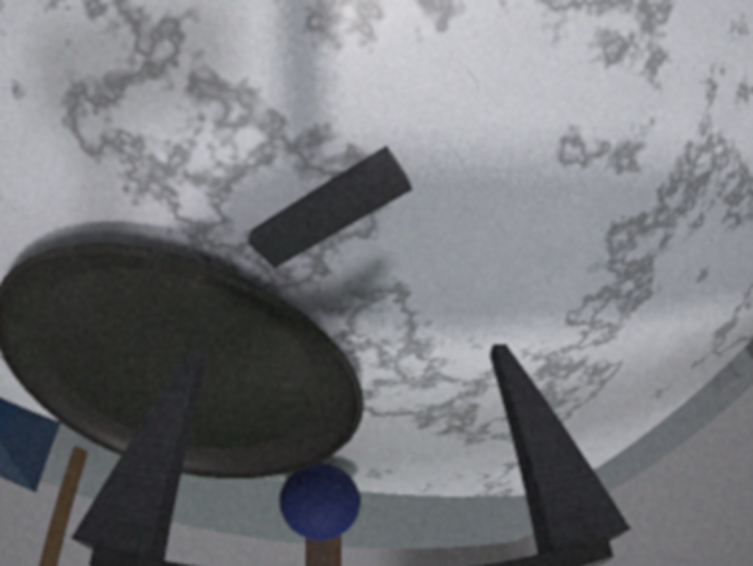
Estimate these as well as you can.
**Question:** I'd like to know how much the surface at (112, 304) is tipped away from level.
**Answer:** about 0°

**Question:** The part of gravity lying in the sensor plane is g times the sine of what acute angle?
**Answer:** about 42°

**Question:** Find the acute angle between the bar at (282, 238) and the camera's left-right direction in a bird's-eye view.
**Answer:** about 31°

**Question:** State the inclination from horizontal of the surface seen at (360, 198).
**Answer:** about 0°

